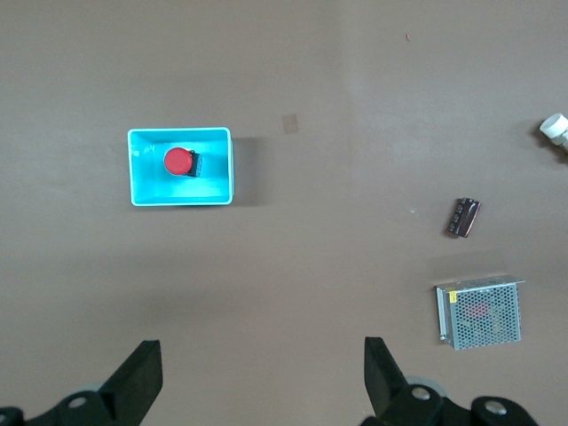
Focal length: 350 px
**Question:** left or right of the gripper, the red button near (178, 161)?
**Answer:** Left.

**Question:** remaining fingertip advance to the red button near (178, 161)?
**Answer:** 31.7 centimetres.

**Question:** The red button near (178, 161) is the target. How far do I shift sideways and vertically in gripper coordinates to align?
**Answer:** Left by 13.8 centimetres, up by 11.0 centimetres.

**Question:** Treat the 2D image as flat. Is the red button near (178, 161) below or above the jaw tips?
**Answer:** Above.

